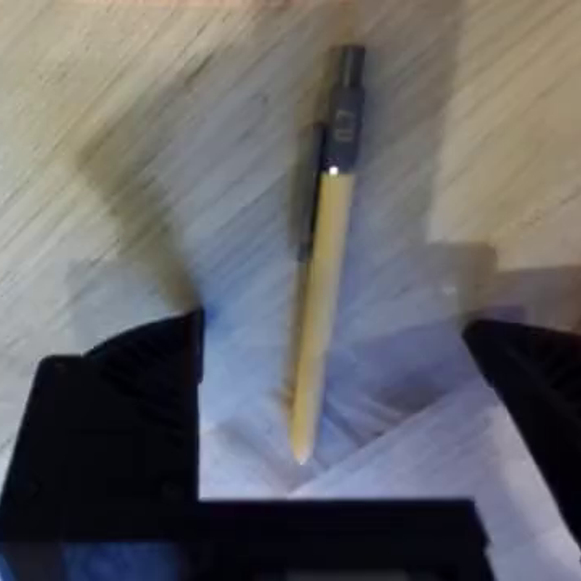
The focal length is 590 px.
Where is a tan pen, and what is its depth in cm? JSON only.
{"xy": [341, 150], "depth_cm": 17.0}
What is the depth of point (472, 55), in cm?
16.7
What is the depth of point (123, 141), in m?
0.178
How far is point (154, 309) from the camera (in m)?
0.203
